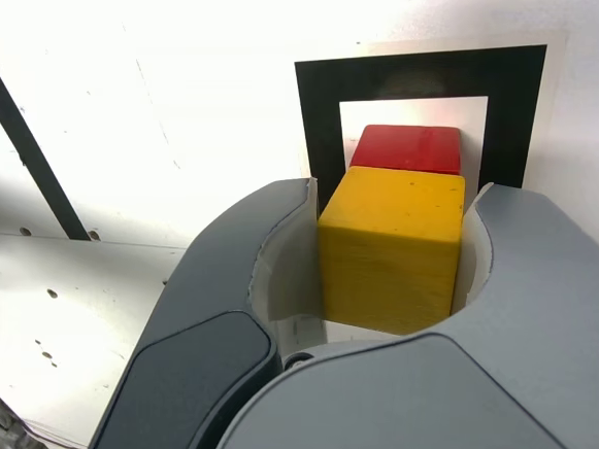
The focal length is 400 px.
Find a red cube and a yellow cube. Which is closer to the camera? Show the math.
Red cube: at (408, 148), depth ≈ 15.3 cm
Yellow cube: at (391, 248), depth ≈ 10.5 cm
Depths: 10.5 < 15.3
Answer: yellow cube
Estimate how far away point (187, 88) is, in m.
0.193
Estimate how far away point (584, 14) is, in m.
0.138
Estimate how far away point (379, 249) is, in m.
0.106
